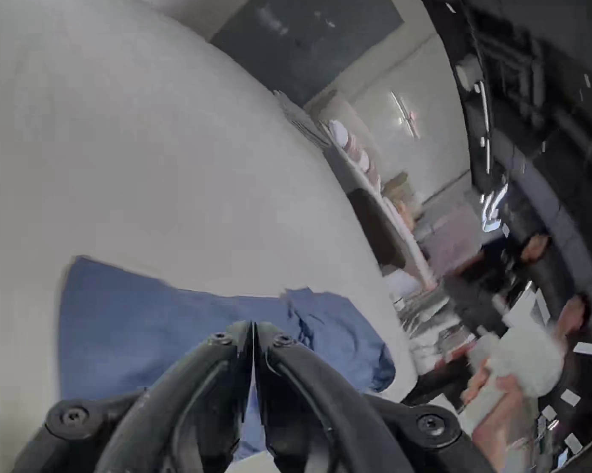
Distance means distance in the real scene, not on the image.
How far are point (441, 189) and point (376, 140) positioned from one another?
2.735 metres

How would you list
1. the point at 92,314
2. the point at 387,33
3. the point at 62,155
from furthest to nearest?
1. the point at 387,33
2. the point at 62,155
3. the point at 92,314

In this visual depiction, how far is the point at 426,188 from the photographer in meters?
4.991

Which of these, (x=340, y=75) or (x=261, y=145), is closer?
(x=261, y=145)

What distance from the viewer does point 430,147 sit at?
13.180 feet

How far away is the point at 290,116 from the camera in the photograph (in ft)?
3.404

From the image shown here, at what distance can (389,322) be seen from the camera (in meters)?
0.670

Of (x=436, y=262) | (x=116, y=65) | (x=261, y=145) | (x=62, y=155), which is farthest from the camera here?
(x=436, y=262)

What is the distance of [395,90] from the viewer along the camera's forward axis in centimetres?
293.9

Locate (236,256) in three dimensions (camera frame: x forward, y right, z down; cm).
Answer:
(27.4, -6.8, 2.4)

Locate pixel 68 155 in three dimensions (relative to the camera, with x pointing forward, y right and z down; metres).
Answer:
(0.143, -0.204, -0.072)

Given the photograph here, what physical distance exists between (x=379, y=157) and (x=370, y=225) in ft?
7.530

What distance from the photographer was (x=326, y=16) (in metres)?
1.960

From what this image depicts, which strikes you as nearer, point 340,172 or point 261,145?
point 261,145

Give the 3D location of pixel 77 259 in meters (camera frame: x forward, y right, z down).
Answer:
(0.123, -0.154, 0.020)

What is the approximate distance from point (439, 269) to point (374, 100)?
5161 millimetres

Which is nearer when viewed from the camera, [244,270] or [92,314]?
[92,314]

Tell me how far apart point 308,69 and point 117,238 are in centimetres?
309.2

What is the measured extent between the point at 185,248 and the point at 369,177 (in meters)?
3.527

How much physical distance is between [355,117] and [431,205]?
3765 mm

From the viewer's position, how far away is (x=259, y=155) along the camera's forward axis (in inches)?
19.72

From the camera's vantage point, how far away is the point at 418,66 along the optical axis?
265.5cm

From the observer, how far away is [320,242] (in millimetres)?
514
